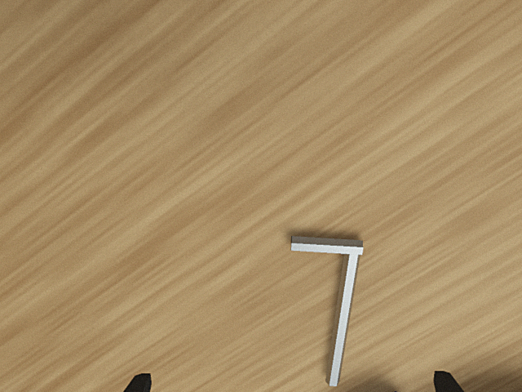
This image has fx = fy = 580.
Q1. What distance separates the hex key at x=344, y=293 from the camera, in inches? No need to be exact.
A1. 10 inches

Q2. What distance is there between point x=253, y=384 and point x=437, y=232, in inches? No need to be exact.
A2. 5 inches

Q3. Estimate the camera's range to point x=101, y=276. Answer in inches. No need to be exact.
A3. 11 inches

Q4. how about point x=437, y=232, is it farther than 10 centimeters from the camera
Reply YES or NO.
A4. YES

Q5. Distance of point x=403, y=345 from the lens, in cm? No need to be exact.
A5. 29 centimeters

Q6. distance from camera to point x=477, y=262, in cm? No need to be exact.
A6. 26 centimeters

